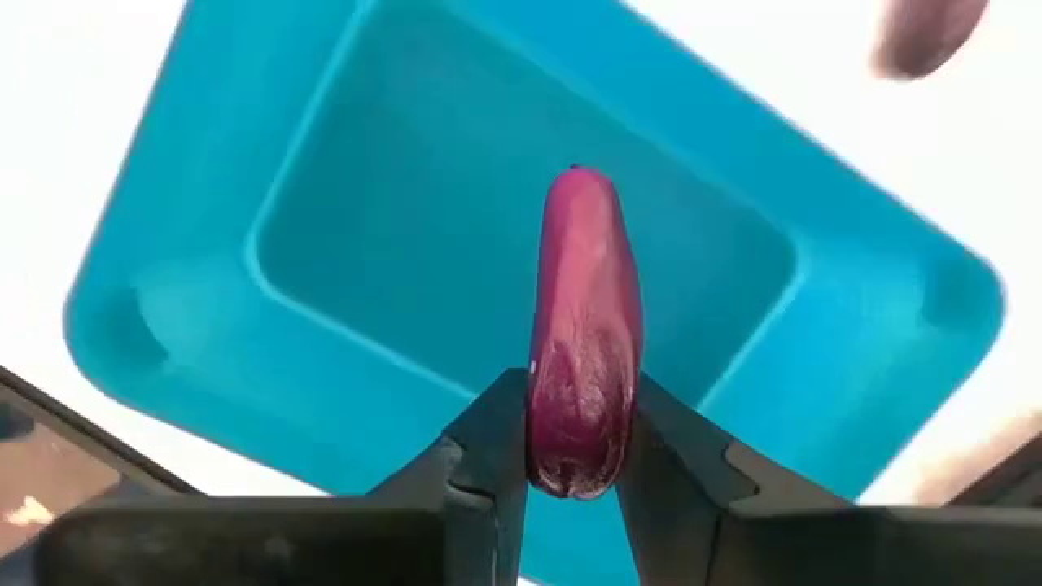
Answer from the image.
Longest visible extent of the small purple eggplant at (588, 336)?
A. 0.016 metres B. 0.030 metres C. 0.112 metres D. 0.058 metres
D

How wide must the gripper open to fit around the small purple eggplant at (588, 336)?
0.019 metres

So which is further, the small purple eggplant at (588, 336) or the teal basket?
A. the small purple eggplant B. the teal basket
B

